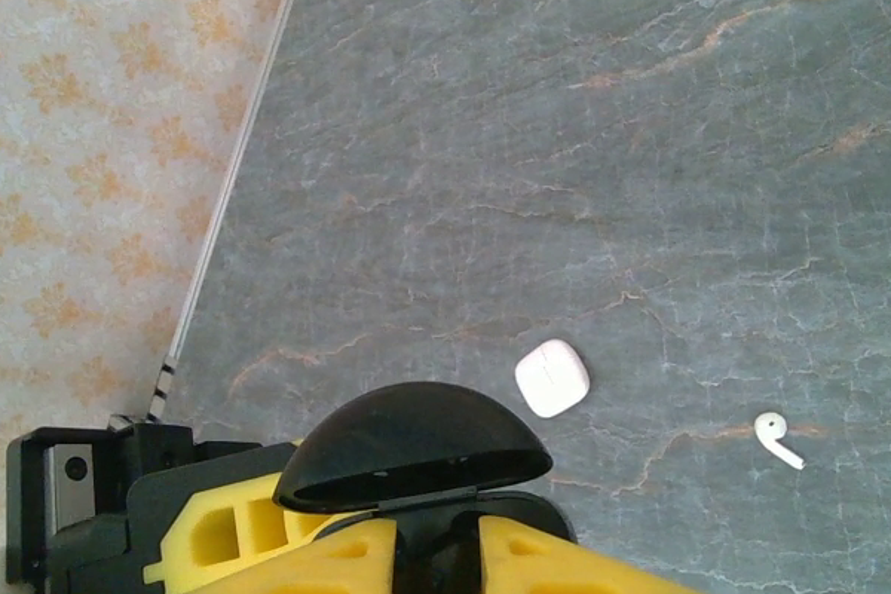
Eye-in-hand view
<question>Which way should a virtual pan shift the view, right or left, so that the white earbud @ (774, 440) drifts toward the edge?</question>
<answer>left</answer>
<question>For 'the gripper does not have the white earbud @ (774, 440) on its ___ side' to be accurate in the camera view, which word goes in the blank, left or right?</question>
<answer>left</answer>
